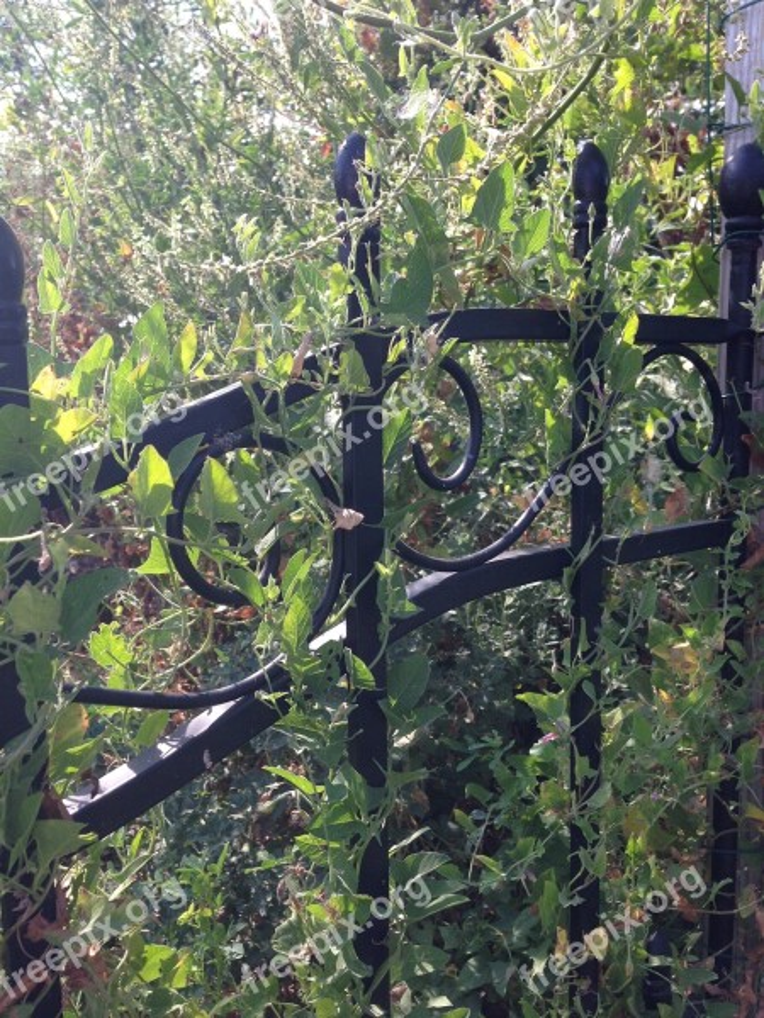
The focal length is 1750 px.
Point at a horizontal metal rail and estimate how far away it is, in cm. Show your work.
Location: (264, 713)
Edge pixels: (70, 810), (722, 520)
Apparent size = sqrt((722 - 70)^2 + (810 - 520)^2) = 714 px
Actual size ≈ 32.1 cm
Depth = focal length * actual size / apparent size = 1750 * 32.1 / 714 = 78.7 cm
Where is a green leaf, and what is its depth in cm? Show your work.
Location: (413, 287)
Edge pixels: (404, 319), (423, 241)
Apparent size = sqrt((423 - 404)^2 + (319 - 241)^2) = 80 px
Actual size ≈ 3.7 cm
Depth = focal length * actual size / apparent size = 1750 * 3.7 / 80 = 80.9 cm
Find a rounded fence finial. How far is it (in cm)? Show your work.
Location: (589, 197)
Edge pixels: (584, 260), (591, 141)
Apparent size = sqrt((591 - 584)^2 + (260 - 141)^2) = 119 px
Actual size ≈ 6.4 cm
Depth = focal length * actual size / apparent size = 1750 * 6.4 / 119 = 94.1 cm
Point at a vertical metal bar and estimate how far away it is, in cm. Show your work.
Location: (362, 562)
Edge pixels: (355, 134), (382, 1010)
Apparent size = sqrt((382 - 355)^2 + (1010 - 134)^2) = 876 px
Actual size ≈ 41.2 cm
Depth = focal length * actual size / apparent size = 1750 * 41.2 / 876 = 82.3 cm
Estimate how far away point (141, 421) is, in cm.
71.4
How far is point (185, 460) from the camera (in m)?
0.72
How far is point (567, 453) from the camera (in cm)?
96.7
